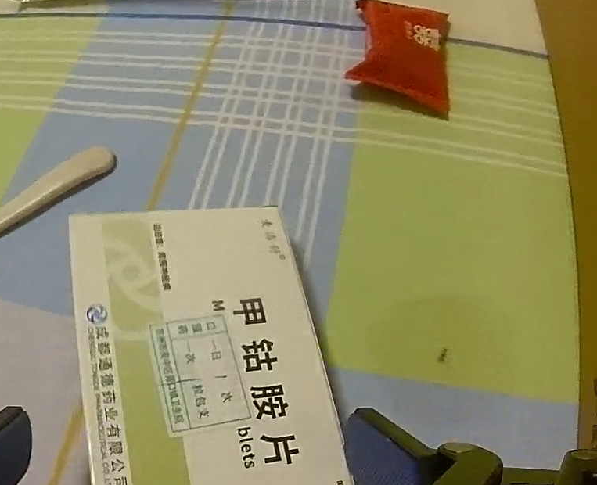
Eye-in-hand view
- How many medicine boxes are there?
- One
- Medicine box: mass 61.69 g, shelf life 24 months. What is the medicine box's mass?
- 61.69 g
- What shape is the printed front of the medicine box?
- Rectangular
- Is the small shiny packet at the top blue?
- No, the small packet at the top is red.
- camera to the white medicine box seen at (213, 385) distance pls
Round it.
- Estimated at 5 in.
